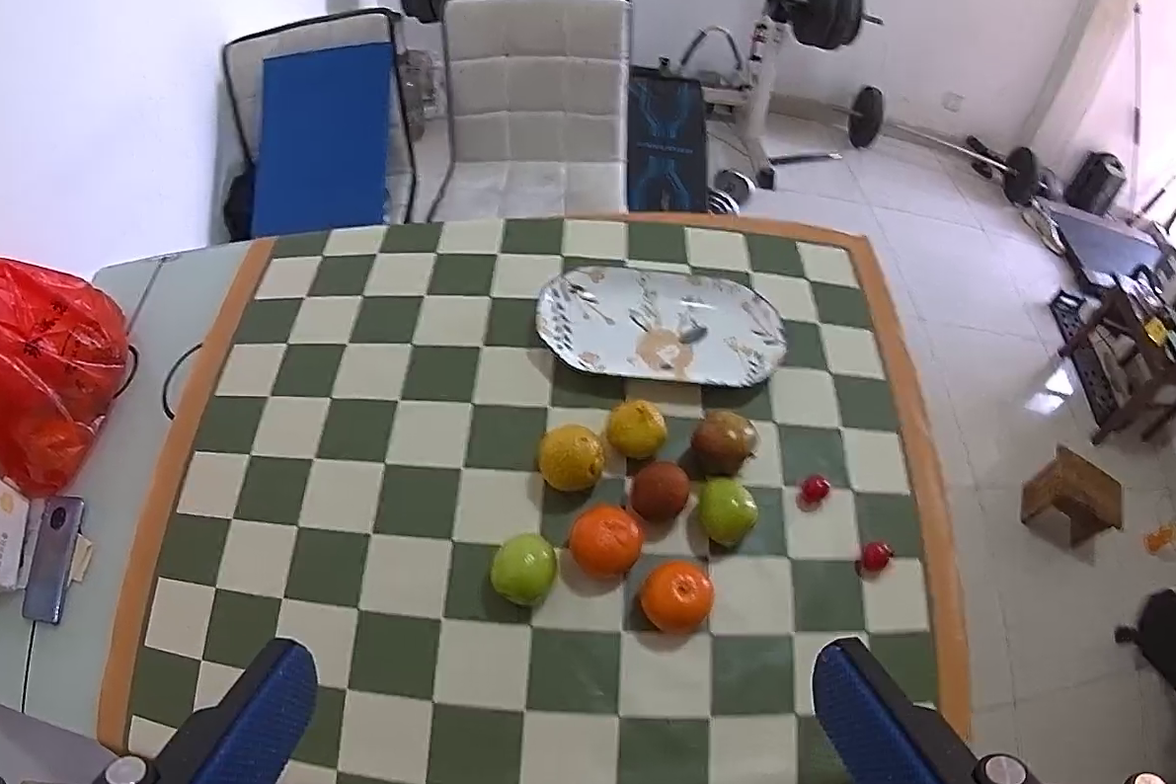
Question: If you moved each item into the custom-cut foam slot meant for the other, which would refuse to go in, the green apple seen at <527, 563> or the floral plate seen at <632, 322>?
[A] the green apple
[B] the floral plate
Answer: B

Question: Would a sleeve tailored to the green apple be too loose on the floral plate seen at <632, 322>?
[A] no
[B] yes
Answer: A

